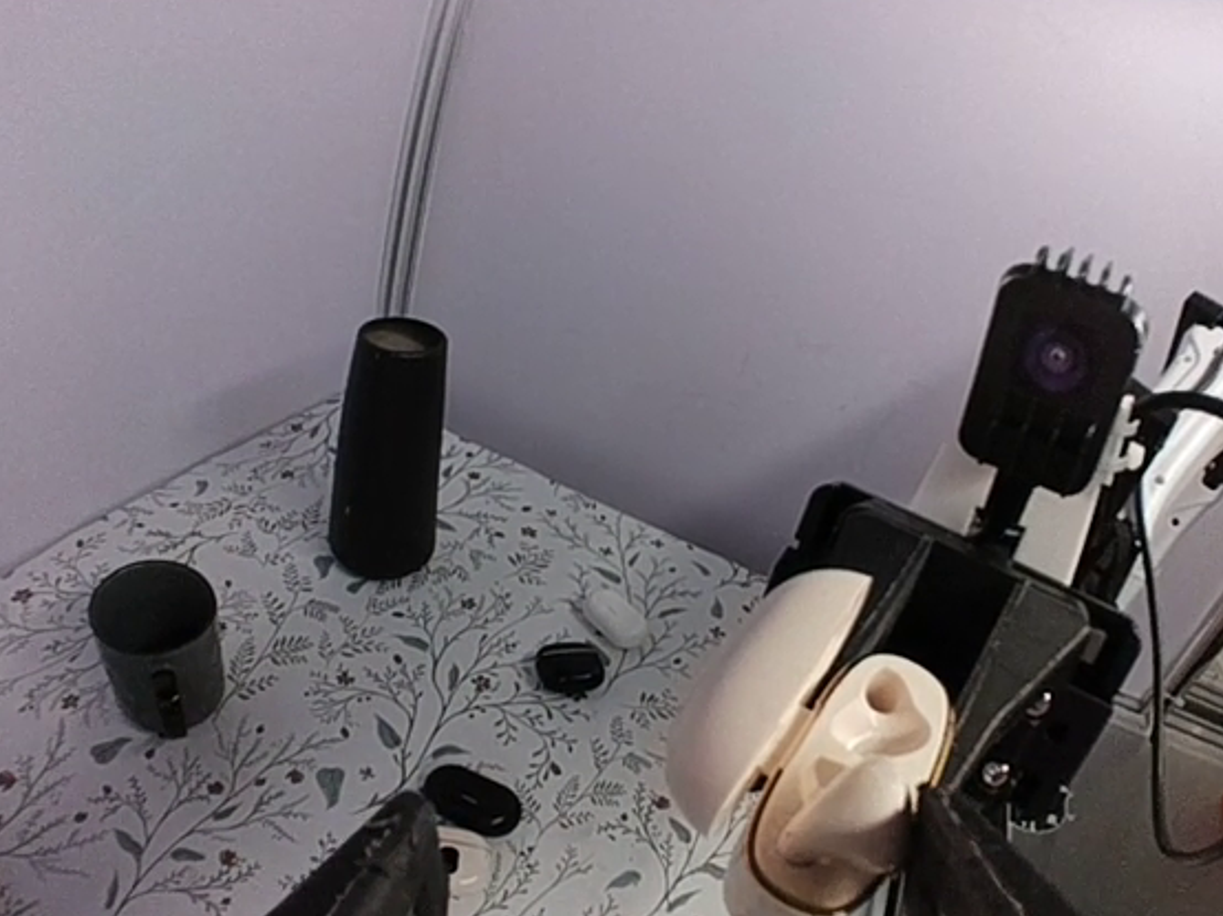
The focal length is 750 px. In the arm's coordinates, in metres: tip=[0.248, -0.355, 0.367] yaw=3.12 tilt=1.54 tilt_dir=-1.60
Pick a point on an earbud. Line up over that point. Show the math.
Earbud: at (857, 767)
Where the gripper would land: (676, 832)
Gap right in the image ≈ 0.023 m
Gap up in the image ≈ 0.006 m
Image right, in the arm's axes = (cos(yaw), sin(yaw)) = (cos(3.12), sin(3.12)) = (-1.000, 0.022)
Image up, in the arm's axes = (-sin(yaw), cos(yaw)) = (-0.022, -1.000)
Move = gap right × image right + gap up × image up = 0.023 × (-1.000, 0.022) + 0.006 × (-0.022, -1.000) = (-0.023, -0.005) m
Goal = tip + move = (0.248, -0.355) + (-0.023, -0.005) = (0.225, -0.360) m
Distance to move = √((-0.023)² + (-0.005)²) = 0.024 m
Lined up already (within 0.02 m)? 0.024 ≥ 0.02, so no
